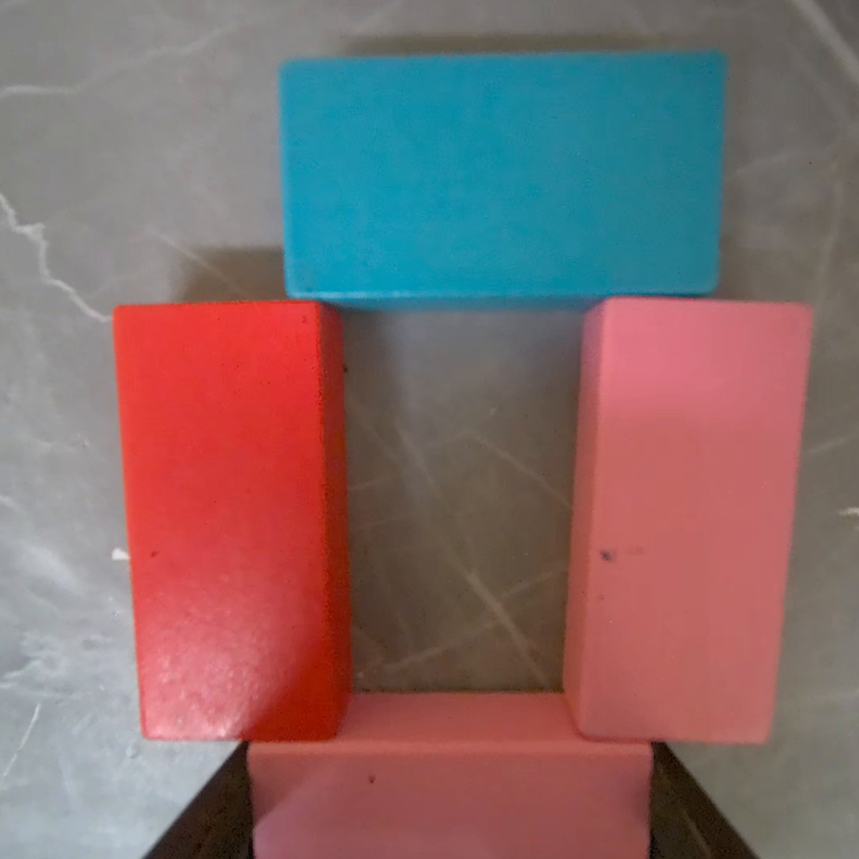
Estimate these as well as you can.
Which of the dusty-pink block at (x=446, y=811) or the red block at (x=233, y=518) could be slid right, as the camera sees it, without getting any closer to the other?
the dusty-pink block
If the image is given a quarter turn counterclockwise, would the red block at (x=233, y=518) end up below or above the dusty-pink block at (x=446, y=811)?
below
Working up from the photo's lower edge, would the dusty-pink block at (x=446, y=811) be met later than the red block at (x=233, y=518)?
no
